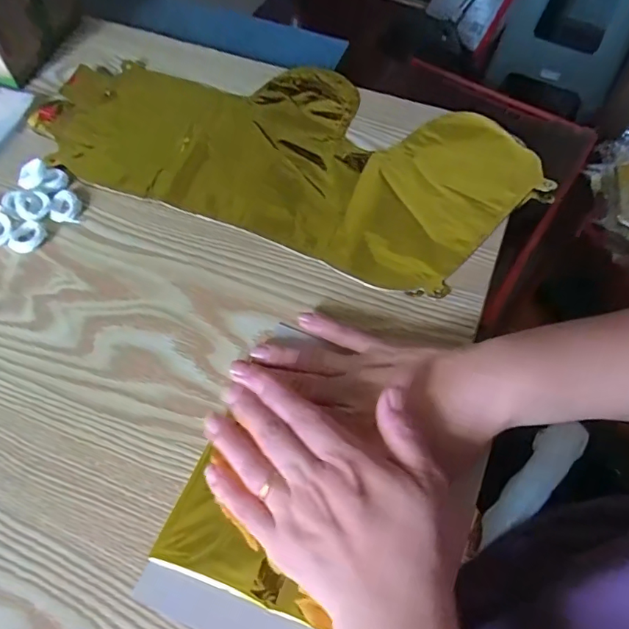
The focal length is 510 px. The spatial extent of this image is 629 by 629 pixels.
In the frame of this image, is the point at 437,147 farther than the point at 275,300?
Yes

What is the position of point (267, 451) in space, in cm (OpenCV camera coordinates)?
(-2.5, 7.5, 27.0)

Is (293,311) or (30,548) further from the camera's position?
(293,311)

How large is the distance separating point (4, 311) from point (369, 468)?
294 millimetres

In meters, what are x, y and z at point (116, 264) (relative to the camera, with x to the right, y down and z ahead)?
(-0.153, -0.038, 0.397)

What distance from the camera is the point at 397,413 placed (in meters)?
0.27

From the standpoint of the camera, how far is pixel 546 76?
1.84m

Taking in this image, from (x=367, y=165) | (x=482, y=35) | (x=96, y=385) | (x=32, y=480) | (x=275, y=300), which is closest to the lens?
(x=32, y=480)

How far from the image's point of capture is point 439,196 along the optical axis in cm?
43.2

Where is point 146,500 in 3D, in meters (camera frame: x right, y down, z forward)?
(-0.102, 0.114, 0.303)

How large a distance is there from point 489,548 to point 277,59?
1.925 ft

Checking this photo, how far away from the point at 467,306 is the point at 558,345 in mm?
93

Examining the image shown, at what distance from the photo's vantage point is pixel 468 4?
1930mm

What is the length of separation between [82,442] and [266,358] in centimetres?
12.9

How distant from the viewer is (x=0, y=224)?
406 millimetres

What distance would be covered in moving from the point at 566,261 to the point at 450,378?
1.792ft

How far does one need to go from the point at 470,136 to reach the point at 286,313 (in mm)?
251

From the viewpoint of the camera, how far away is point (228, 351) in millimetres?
356

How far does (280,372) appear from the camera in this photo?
1.099 ft

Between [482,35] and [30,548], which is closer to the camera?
[30,548]

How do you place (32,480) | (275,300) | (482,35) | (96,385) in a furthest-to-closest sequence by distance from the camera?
(482,35)
(275,300)
(96,385)
(32,480)

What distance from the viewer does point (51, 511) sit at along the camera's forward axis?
30.0 centimetres

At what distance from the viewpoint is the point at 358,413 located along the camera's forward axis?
0.30 m
